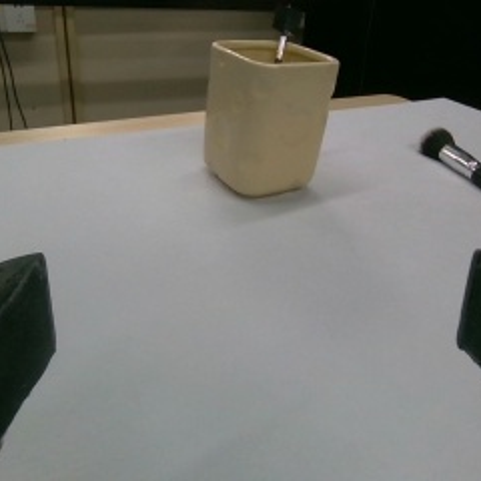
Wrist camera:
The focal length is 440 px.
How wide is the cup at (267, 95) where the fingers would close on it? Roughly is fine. 10 centimeters
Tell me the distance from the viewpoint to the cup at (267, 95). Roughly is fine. 31 centimeters
